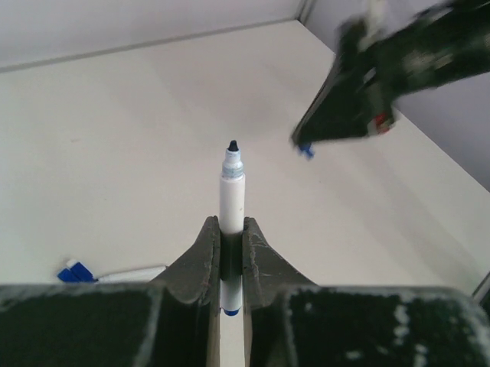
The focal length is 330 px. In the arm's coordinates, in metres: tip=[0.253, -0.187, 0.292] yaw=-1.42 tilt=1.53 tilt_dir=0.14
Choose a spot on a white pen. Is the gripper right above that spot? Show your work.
White pen: at (232, 195)
Where the gripper would land: (176, 347)
Error right in the image ≈ -0.008 m (measured in the arm's xy plane; from this camera angle, the point appears right of the landing spot)
Error up in the image ≈ -0.009 m (measured in the arm's xy plane; from this camera angle, the point appears above the landing spot)
Image right, in the arm's axes = (cos(yaw), sin(yaw)) = (cos(-1.42), sin(-1.42)) = (0.150, -0.989)
Image up, in the arm's axes = (-sin(yaw), cos(yaw)) = (0.989, 0.150)
Move = error right × image right + error up × image up = -0.008 × (0.150, -0.989) + (-0.009) × (0.989, 0.150) = (-0.010, 0.007) m
New position = tip + move = (0.253, -0.187) + (-0.010, 0.007) = (0.243, -0.180) m
Distance to move = √((-0.010)² + 0.007²) = 0.012 m
Lined up (within 0.02 m)? 0.012 < 0.02, so yes
